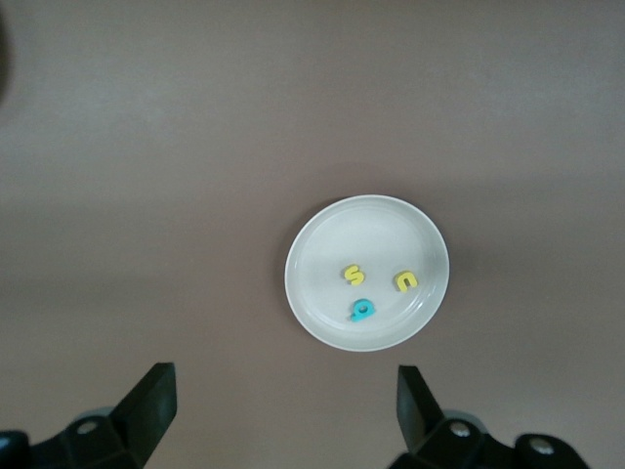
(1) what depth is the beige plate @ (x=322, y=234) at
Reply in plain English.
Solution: The camera is separated from the beige plate @ (x=322, y=234) by 0.450 m.
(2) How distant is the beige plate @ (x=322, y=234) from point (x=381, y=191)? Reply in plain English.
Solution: The distance separating point (x=381, y=191) and the beige plate @ (x=322, y=234) is roughly 0.087 m.
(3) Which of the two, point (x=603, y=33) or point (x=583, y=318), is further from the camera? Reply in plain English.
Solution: Measured from the camera, the farther of point (x=603, y=33) and point (x=583, y=318) is point (x=583, y=318).
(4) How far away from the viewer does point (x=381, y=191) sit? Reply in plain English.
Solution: The scene depth at point (x=381, y=191) is 0.451 m.
